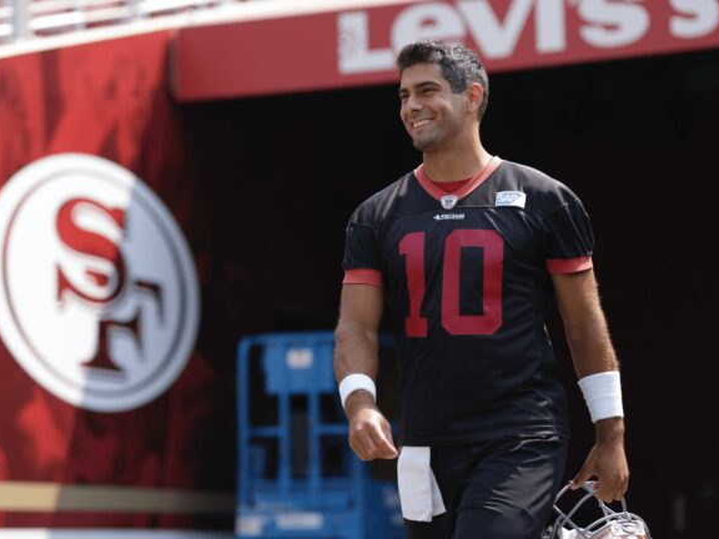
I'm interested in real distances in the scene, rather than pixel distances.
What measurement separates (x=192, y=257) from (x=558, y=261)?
13.7m

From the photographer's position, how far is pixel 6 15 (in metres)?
19.1

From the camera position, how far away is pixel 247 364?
21.5 meters

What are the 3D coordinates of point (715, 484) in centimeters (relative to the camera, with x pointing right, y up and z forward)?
(295, -178, 2661)

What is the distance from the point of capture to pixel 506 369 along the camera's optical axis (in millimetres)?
8045

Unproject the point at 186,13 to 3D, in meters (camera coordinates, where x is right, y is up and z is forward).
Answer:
(-1.19, 1.76, 22.00)

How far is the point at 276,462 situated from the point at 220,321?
1083 mm

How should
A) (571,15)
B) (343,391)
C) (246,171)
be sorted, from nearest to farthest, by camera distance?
(343,391) → (571,15) → (246,171)

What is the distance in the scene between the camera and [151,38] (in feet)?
68.8

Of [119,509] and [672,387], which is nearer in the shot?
[119,509]

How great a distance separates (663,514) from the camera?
88.3ft

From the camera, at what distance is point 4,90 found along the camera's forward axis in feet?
60.0

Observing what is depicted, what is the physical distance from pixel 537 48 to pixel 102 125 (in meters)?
2.73

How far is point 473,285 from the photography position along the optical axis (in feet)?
26.6

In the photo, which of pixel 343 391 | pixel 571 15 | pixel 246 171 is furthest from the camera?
pixel 246 171

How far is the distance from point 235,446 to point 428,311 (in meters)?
14.8

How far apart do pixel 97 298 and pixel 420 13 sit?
2794 millimetres

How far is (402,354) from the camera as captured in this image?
8.41 meters

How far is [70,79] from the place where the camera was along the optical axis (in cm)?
1941

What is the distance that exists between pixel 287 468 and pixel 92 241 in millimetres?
2199

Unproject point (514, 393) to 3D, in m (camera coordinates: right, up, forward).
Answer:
(0.39, -0.31, 8.05)

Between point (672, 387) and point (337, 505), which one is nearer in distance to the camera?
point (337, 505)
